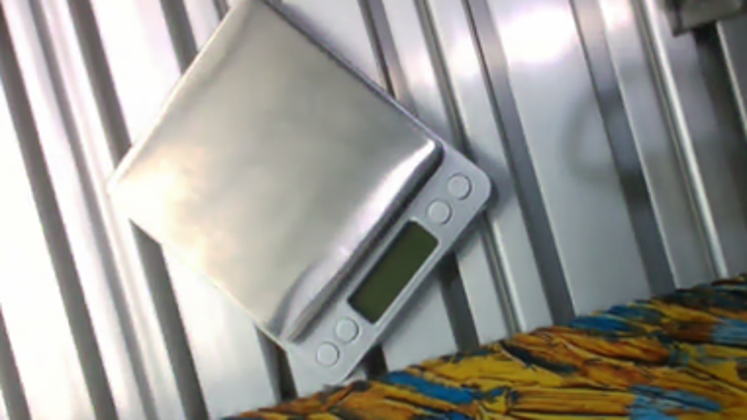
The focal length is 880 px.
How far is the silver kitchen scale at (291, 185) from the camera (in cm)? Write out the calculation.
Actual size ≈ 12.2 cm
Opposite edges: (171, 94), (415, 289)
Size in the image = √((415 − 171)² + (289 − 94)²) = 312 px
Distance = focal length × actual size / size in the image = 880 × 12.2 / 312 = 34.4 cm
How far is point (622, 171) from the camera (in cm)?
33.8
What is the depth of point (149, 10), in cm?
36.5
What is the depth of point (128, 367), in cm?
37.3
